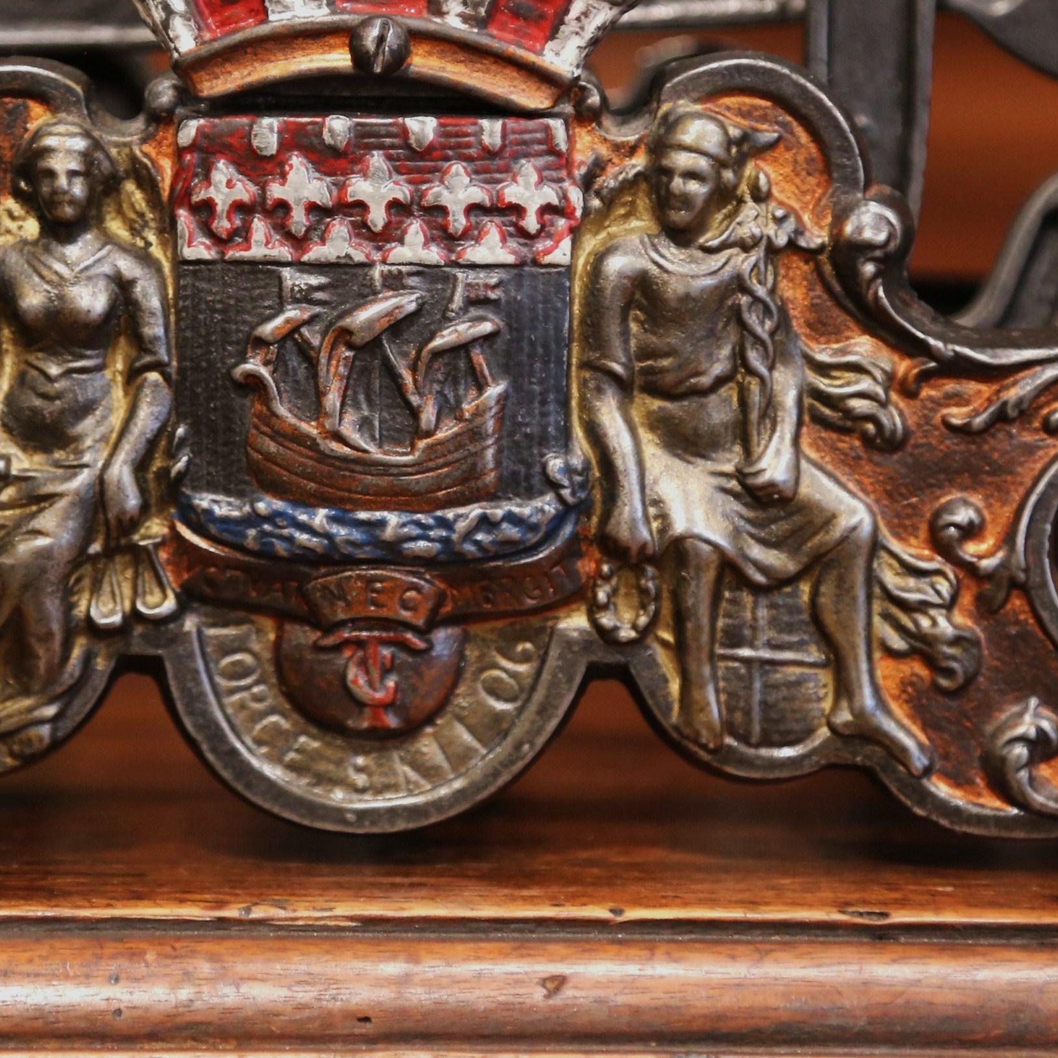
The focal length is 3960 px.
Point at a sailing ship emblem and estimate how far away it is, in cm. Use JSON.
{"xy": [353, 434], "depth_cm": 54.4}
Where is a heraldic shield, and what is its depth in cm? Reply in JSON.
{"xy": [376, 349], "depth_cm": 54.4}
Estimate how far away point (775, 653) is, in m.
0.554
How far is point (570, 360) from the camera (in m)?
0.548
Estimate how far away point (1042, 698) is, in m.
0.555
